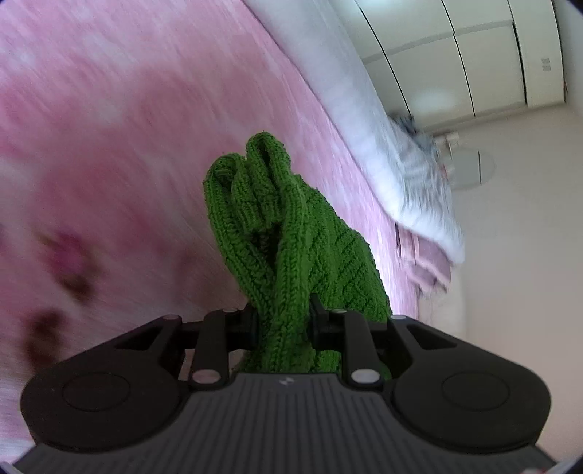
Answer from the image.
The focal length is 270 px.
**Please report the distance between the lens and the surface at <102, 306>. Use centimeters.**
Estimated at 13.9 cm.

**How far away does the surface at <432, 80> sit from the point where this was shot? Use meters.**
It's roughly 1.617 m from the lens.

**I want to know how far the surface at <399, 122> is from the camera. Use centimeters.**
It's 177.1 cm away.

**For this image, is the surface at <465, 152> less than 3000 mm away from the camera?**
Yes

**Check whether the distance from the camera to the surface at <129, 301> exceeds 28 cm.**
No

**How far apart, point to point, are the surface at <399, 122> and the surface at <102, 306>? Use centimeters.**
It comes to 208.7 cm.

